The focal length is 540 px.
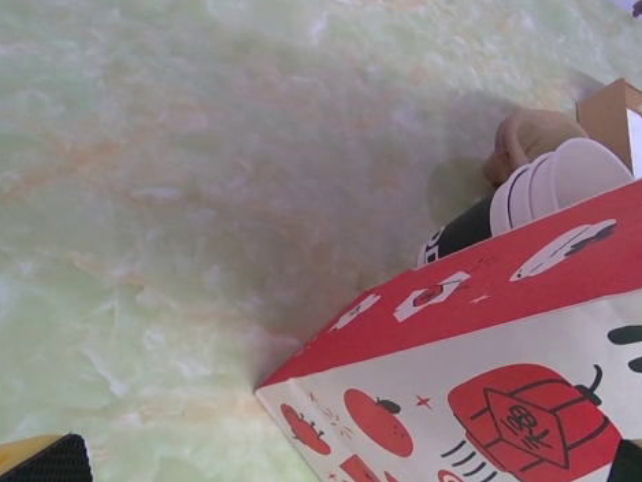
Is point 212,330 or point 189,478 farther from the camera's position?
point 212,330

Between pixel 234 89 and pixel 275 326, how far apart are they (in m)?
0.173

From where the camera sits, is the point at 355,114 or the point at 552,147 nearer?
the point at 355,114

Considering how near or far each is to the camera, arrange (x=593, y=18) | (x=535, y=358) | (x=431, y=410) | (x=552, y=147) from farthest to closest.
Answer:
(x=593, y=18), (x=552, y=147), (x=431, y=410), (x=535, y=358)

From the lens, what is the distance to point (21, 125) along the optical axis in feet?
1.052

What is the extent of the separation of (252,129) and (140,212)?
0.104 m

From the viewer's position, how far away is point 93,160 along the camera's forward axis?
13.08 inches

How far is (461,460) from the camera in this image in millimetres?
218

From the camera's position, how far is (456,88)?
503 mm

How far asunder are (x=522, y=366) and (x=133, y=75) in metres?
0.307

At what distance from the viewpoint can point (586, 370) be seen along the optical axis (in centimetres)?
15.5

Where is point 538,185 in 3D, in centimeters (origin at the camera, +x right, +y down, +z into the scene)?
(12.4, -3.1, 30.2)

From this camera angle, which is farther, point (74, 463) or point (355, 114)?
point (355, 114)

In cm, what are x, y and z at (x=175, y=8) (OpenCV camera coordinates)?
(-10.4, -16.6, 39.4)

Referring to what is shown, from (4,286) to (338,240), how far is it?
8.23 inches

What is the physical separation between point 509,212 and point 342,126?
0.534 ft

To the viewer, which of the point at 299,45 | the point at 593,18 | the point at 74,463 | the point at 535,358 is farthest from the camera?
the point at 593,18

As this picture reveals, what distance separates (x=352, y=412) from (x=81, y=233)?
0.186 m

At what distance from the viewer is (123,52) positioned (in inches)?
14.35

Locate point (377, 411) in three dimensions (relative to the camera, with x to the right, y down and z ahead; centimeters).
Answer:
(2.6, 7.8, 24.3)

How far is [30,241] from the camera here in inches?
11.91

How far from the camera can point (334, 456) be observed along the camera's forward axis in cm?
29.2

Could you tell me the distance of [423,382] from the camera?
21.2 cm
